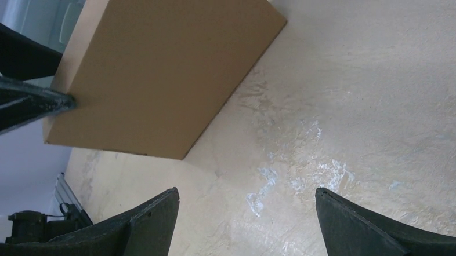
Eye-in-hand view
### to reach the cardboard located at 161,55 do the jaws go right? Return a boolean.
False

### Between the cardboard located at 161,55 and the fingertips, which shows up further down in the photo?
The fingertips are further down in the photo.

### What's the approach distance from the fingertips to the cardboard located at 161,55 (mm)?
Something like 167mm.

